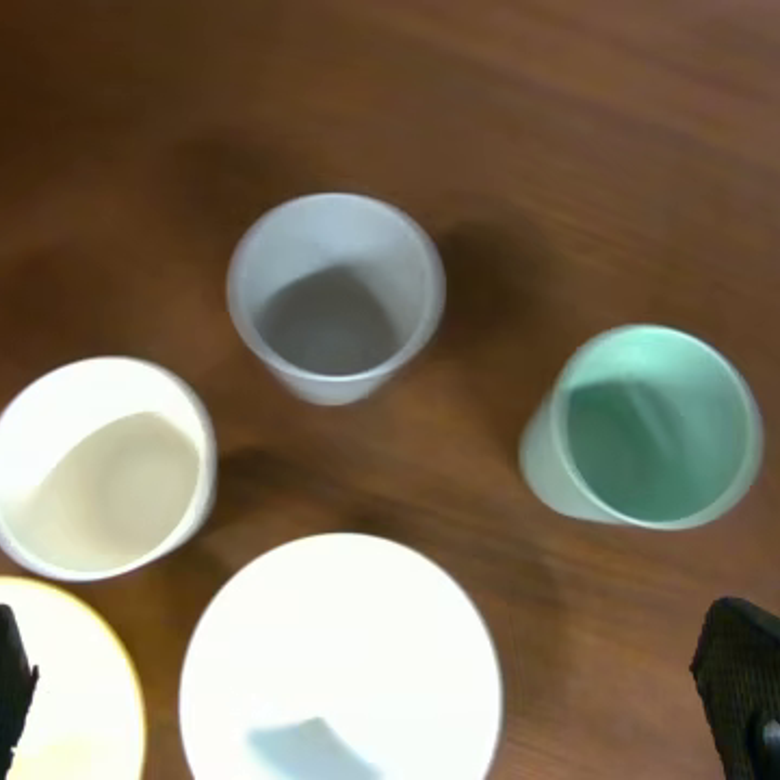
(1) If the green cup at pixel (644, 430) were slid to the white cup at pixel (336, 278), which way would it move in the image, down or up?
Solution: Up
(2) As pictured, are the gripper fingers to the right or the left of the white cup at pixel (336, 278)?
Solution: Right
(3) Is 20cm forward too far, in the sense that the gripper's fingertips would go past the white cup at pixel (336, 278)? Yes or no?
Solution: No
